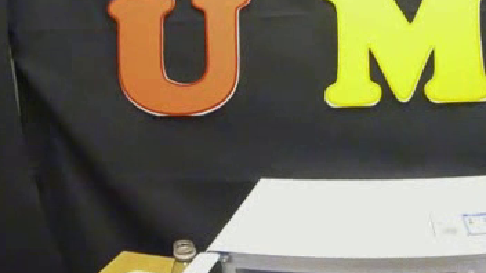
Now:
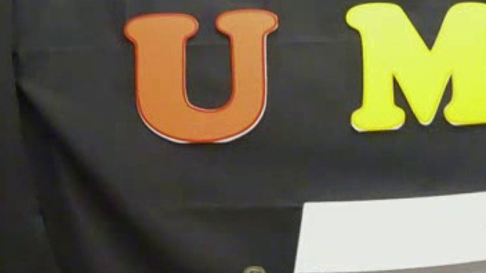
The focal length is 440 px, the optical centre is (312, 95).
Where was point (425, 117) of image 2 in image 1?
[404, 94]
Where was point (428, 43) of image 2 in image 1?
[409, 16]
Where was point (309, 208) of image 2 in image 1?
[260, 186]
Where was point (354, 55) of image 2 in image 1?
[329, 29]
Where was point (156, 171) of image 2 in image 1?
[138, 144]
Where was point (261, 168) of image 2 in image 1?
[238, 143]
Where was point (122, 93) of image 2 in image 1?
[106, 68]
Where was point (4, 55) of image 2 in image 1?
[0, 39]
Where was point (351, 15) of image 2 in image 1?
out of view
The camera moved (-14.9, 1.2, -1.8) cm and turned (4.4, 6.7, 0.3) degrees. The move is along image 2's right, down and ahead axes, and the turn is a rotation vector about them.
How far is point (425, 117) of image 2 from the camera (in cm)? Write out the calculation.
Match in image 1: (404, 94)
Lens distortion: small
Without the rotation = (404, 94) rotated by (-4.4, -6.7, -0.3) degrees = (352, 127)
Shift in x = 352 - 425 = -73 px
Pixels from centre = 352 - 312 = 40 px
Depth = (focal length * move right - pixels from centre * move ahead) / shift = (440 * (-14.9) - 40 * (-1.8)) / (-73) = (-6556 - (-72)) / (-73) = -6484 / (-73) = 88.8 cm
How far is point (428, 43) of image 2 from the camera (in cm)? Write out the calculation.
Match in image 1: (409, 16)
Lens distortion: too large to triangulate
Depth by eye: about 87.0 cm
